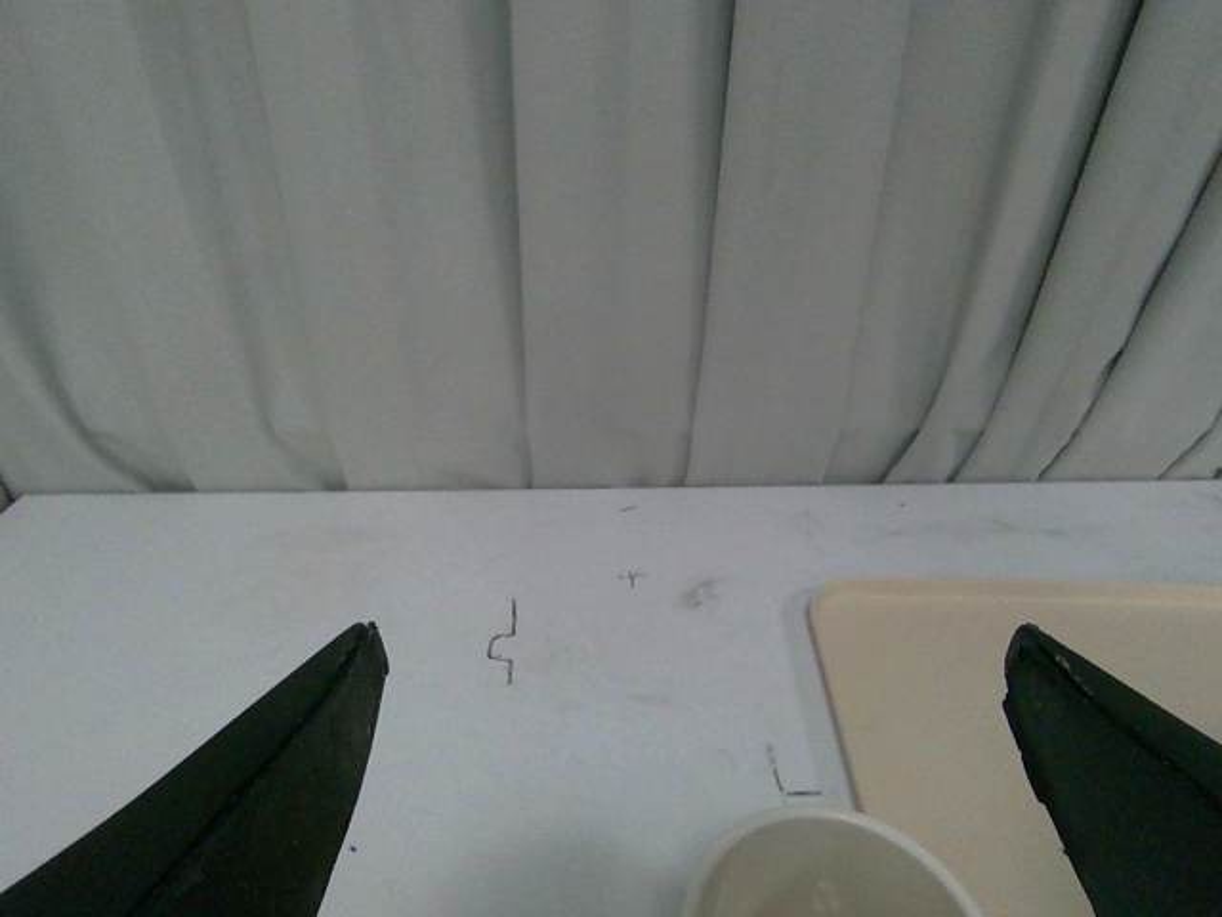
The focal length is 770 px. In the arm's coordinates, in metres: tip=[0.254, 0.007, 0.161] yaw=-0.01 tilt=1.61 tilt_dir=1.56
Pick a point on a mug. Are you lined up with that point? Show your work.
Mug: pixel (835, 870)
Going straight down, the gripper lands: below the image
Offset right in the image ≈ 0.076 m
Offset up in the image ≈ 0.094 m
Image right, in the arm's axes = (cos(yaw), sin(yaw)) = (cos(-0.01), sin(-0.01)) = (1.000, -0.010)
Image up, in the arm's axes = (-sin(yaw), cos(yaw)) = (0.010, 1.000)
Move = offset right * image right + offset up * image up = 0.076 * (1.000, -0.010) + 0.094 * (0.010, 1.000) = (0.077, 0.093) m
Target = tip + move = (0.254, 0.007) + (0.077, 0.093) = (0.331, 0.100) m
Length of the move = sqrt(0.077^2 + 0.093^2) = 0.121 m
Lined up (within 0.02 m)? 0.121 >= 0.02, so no
